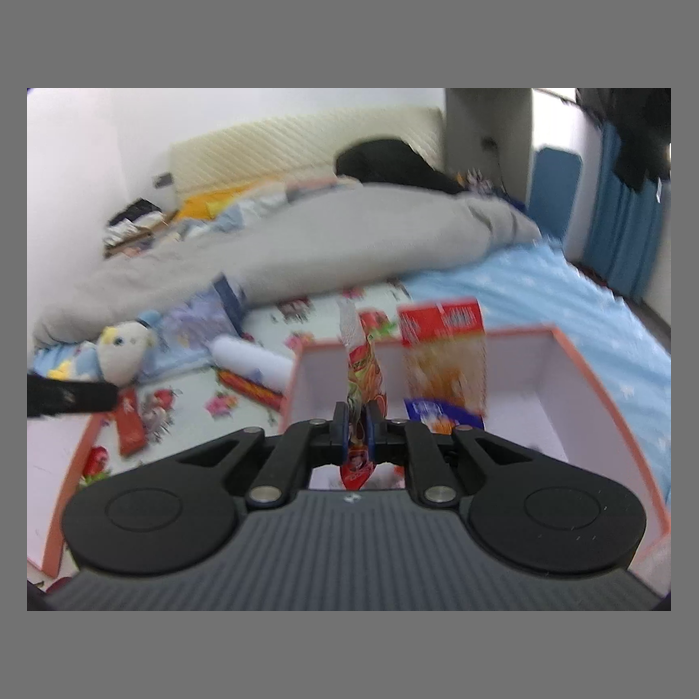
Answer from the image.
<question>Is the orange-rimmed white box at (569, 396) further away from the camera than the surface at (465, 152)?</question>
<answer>Nope.</answer>
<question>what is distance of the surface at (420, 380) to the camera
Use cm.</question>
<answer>34.2 cm.</answer>
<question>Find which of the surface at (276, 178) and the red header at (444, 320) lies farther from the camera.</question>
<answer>The surface at (276, 178).</answer>
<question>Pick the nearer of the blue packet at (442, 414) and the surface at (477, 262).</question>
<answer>The blue packet at (442, 414).</answer>
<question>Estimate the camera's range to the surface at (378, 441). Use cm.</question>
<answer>9.7 cm.</answer>
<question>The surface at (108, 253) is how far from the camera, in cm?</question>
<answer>136.2 cm.</answer>
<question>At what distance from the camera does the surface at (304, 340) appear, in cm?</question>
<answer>53.3 cm.</answer>
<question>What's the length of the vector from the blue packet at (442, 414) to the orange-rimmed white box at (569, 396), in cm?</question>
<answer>17.1 cm.</answer>
